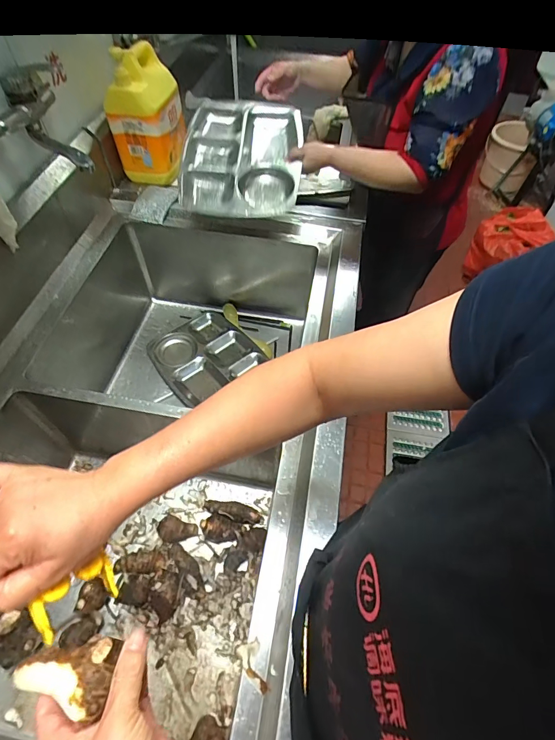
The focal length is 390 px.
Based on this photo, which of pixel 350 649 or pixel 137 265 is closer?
pixel 350 649

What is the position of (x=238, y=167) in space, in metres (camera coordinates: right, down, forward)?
(-0.083, -0.431, 0.832)

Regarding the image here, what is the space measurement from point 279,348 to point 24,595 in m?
0.892

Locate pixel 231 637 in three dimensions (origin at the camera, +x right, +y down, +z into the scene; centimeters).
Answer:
(-8.5, 49.3, 72.2)

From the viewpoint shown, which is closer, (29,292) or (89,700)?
(89,700)

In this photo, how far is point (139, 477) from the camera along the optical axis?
12.80 inches

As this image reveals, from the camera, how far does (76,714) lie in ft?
0.949

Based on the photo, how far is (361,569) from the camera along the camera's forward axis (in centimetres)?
28.1

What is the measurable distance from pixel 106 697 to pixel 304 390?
0.281m

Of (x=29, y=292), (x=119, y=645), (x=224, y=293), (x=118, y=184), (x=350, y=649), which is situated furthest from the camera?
(x=224, y=293)

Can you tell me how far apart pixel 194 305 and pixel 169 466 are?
0.893 m

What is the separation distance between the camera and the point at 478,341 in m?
0.247

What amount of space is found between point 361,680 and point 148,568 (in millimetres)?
615

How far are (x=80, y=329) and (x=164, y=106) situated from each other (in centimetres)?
55.8

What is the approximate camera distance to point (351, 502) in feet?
2.188

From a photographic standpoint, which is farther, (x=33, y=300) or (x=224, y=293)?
(x=224, y=293)

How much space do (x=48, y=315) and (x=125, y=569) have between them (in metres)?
0.535

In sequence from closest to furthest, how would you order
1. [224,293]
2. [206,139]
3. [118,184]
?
[206,139] < [118,184] < [224,293]

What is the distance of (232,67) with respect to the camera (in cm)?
105.6

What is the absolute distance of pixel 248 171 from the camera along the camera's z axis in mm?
828

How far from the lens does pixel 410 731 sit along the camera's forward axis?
21.0 centimetres

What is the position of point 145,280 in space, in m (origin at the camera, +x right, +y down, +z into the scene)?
(-0.381, -0.257, 1.126)

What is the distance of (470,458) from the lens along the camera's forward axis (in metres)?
0.226
